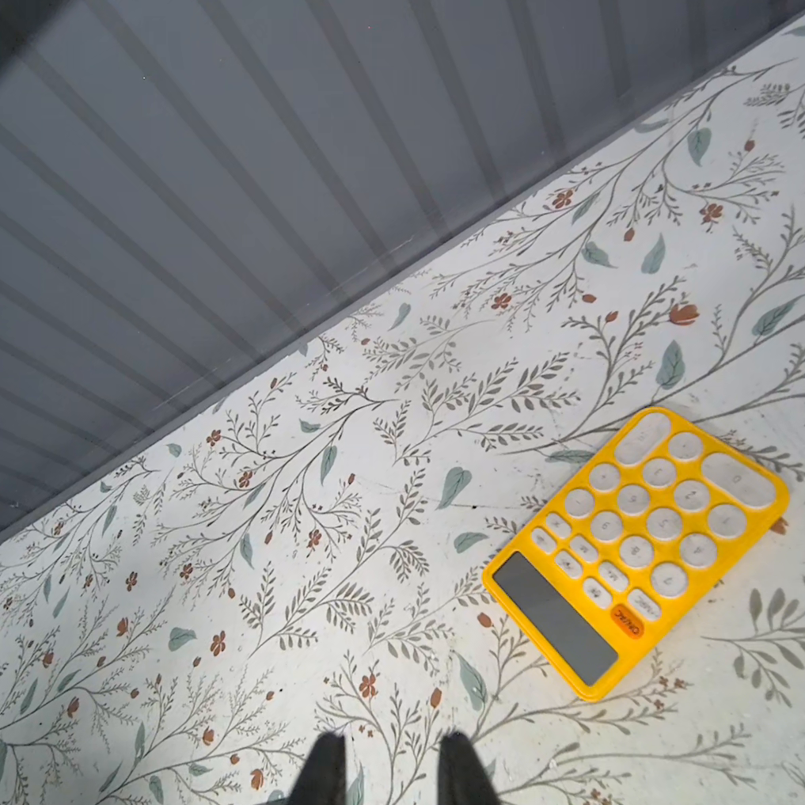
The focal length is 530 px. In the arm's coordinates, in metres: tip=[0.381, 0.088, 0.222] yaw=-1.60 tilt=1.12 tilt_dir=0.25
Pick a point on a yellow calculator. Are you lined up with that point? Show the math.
Yellow calculator: pixel (638, 552)
Where the gripper would land if it went straight down: (613, 796)
Offset right in the picture ≈ 0.038 m
Offset up in the picture ≈ 0.098 m
Picture right, in the arm's axes = (cos(yaw), sin(yaw)) = (cos(-1.60), sin(-1.60)) = (-0.029, -1.000)
Picture up, in the arm's axes = (-sin(yaw), cos(yaw)) = (1.000, -0.029)
Move = offset right × picture right + offset up × picture up = 0.038 × (-0.029, -1.000) + 0.098 × (1.000, -0.029) = (0.097, -0.041) m
Goal = tip + move = (0.381, 0.088) + (0.097, -0.041) = (0.478, 0.047) m
Distance to move = √(0.097² + (-0.041)²) = 0.105 m
Lined up (within 0.02 m)? 0.105 ≥ 0.02, so no
